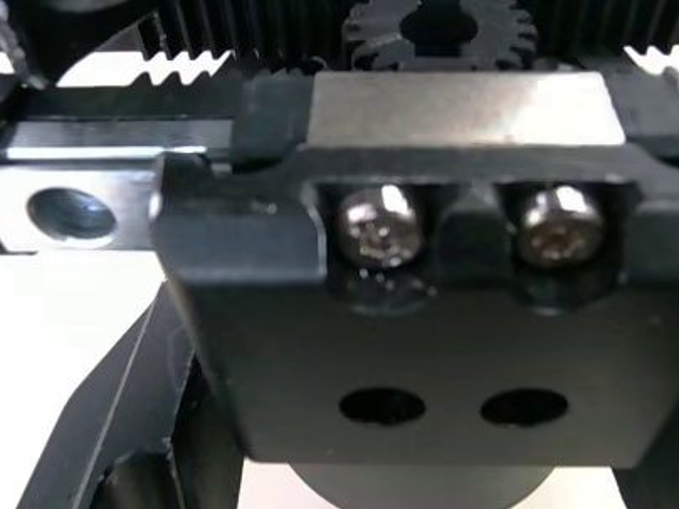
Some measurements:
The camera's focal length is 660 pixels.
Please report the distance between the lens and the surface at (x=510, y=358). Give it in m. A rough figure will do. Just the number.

0.05

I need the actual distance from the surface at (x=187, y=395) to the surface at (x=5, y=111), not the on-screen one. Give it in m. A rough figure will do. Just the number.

0.03

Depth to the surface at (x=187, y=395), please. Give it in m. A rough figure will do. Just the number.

0.07

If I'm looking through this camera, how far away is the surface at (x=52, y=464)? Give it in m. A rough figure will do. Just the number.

0.06

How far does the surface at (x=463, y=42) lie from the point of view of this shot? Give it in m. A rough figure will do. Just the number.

0.06

